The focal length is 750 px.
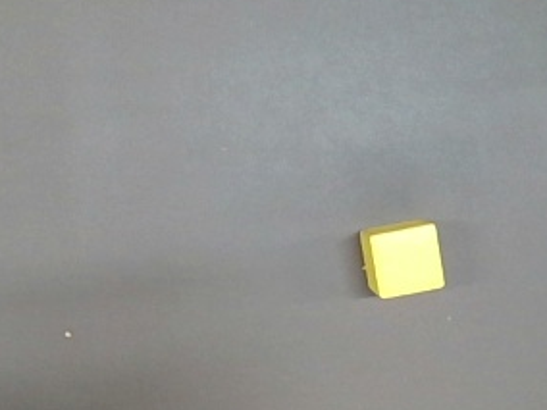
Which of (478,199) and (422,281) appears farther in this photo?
(478,199)

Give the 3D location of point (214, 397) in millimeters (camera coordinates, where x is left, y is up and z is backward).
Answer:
(48, -157, -595)

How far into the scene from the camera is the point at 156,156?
58.6 centimetres

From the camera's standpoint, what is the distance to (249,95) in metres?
0.588

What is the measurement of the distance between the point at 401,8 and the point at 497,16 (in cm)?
7.4

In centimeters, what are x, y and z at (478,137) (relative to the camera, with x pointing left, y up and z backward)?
(-15.9, 5.1, -59.8)

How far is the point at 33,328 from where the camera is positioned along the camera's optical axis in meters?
0.586

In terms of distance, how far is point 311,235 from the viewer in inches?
23.41

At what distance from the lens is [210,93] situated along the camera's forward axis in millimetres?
587

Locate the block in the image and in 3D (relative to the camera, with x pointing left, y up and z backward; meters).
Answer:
(403, 258), at (-0.094, -0.040, -0.550)

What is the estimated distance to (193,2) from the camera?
0.583 metres

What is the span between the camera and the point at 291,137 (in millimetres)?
591

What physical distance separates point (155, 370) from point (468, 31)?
1.186ft

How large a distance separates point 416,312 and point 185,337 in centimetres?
18.7

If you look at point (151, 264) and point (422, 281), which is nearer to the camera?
point (422, 281)

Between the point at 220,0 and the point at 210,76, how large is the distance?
56 millimetres

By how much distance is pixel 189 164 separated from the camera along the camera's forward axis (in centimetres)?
58.8
